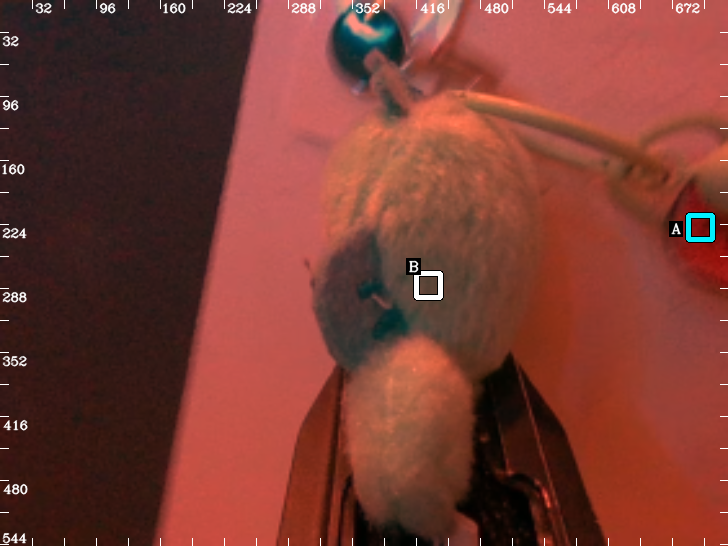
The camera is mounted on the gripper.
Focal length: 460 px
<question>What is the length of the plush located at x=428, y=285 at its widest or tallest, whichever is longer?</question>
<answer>Looks like 6.6 centimeters.</answer>
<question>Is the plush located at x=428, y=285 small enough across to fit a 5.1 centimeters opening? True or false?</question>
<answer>true</answer>
